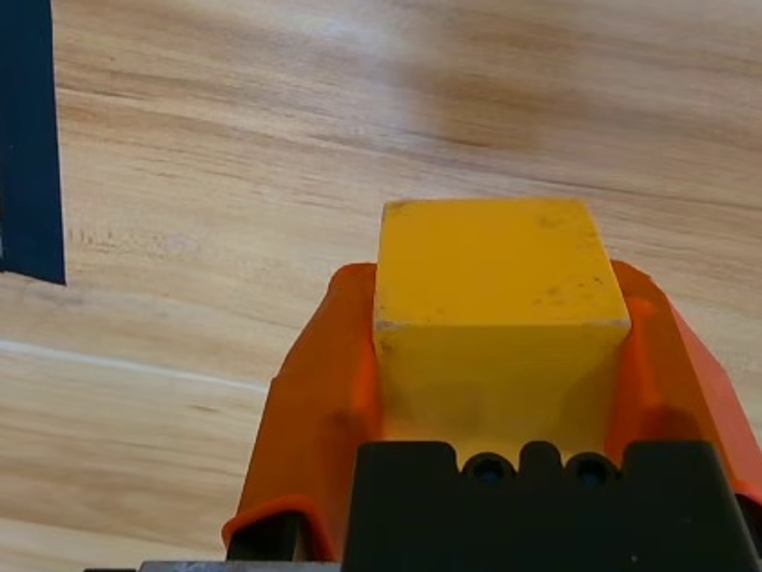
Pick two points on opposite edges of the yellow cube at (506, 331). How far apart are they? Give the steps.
Actual size ≈ 4.2 cm
Edge pixels: (374, 331), (628, 331)
Apparent size = 628 − 374 = 254 px
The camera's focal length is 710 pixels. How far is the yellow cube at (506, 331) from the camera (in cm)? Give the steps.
Distance from the camera = focal length × actual size / apparent size = 710 × 4.2 / 254 = 11.7 cm
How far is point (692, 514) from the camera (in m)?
0.075
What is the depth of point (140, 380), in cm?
24.9
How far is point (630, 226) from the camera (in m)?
0.217
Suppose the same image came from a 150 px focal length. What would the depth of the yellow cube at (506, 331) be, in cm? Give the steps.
Distance from the camera = focal length × actual size / apparent size = 150 × 4.2 / 254 = 2.5 cm
